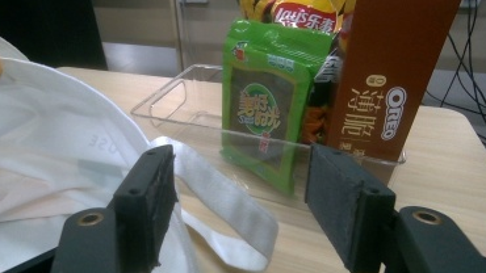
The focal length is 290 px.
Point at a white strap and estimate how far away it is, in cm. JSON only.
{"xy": [244, 253], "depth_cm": 22.6}
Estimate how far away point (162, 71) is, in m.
2.276
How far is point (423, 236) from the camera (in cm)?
5.8
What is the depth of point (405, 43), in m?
0.174
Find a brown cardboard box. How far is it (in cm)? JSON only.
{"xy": [402, 19], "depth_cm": 16.7}
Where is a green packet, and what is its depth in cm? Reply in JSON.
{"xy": [273, 53], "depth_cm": 24.0}
